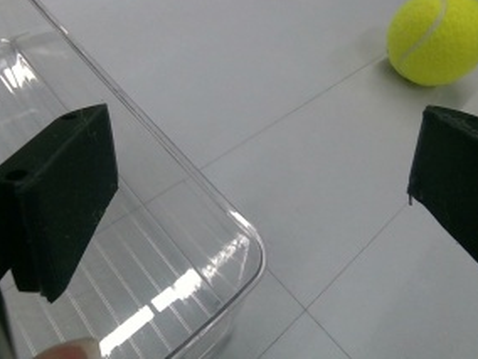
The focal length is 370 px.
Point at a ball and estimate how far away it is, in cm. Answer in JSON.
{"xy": [440, 36], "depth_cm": 23.6}
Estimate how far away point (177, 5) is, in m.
0.31
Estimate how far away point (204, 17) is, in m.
0.30
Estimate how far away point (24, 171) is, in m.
0.07
